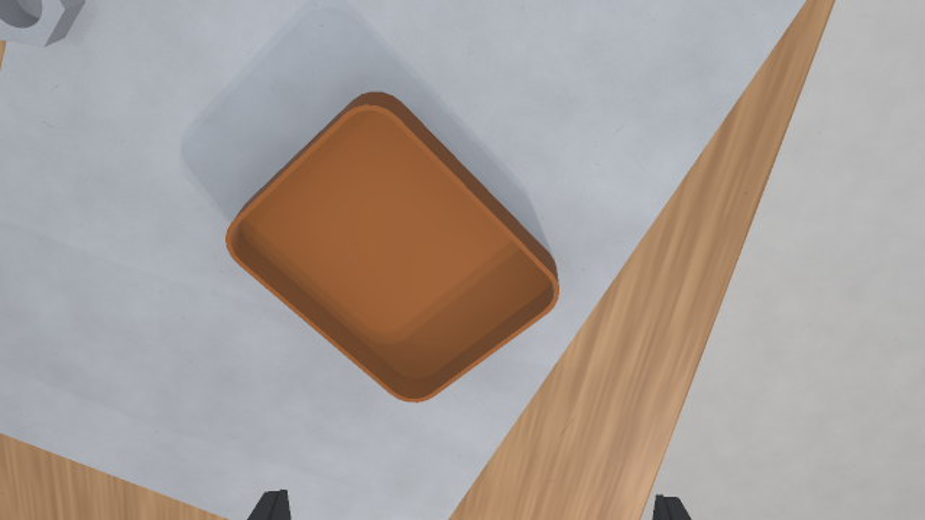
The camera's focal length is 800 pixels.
From the fingertips, how far forward (along the gripper axis) is the tray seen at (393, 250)? (in centimetres) No need to be exact.
Answer:
28
Where is the tray left-right relative to the gripper fingers, and how far? (in centimetres) No need to be exact. Use signs: + is left.
Answer:
4
How far forward is point (708, 103), measured from the fingertips along where the gripper points? (in centimetres) No need to be exact.
Answer:
28
Where's point (422, 315) relative to the claw, left or right?
Answer:
left
To grab point (284, 399), do I steer left or right?
Answer:
left
